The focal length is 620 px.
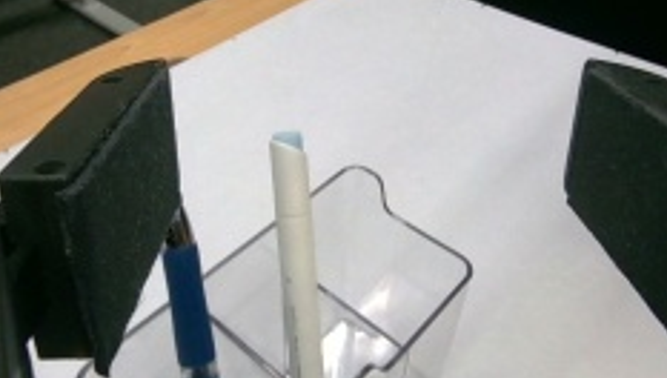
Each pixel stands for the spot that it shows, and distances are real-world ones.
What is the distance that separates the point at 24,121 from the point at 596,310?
0.402 m

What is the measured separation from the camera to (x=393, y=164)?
402 mm

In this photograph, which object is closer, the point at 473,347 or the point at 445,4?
the point at 473,347

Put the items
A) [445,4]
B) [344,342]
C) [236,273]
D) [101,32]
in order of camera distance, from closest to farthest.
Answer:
[236,273], [344,342], [445,4], [101,32]

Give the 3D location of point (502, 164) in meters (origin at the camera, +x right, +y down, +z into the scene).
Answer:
(0.109, -0.016, 0.403)

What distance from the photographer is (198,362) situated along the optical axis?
197 mm

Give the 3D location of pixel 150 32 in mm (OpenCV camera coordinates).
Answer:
(-166, -142, 551)

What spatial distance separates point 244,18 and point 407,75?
0.608 ft

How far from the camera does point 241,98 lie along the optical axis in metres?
0.450

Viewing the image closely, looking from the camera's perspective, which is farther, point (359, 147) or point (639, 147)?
point (359, 147)

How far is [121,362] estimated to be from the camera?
7.56 inches

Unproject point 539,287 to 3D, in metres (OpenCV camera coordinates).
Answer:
(0.109, 0.051, 0.335)

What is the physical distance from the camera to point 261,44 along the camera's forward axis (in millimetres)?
504

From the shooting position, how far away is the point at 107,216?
0.265 ft

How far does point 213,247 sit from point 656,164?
28.7cm

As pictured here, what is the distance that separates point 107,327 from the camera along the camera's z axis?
82 millimetres

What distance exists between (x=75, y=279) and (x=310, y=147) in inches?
13.38

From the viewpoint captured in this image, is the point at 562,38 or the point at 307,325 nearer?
the point at 307,325

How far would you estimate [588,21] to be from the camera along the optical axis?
0.860 metres

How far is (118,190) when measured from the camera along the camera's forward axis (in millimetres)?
84

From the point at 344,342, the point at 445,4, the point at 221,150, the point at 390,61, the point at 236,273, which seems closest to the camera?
the point at 236,273

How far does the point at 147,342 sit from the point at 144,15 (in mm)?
1829

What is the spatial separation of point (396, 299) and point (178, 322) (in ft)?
0.360
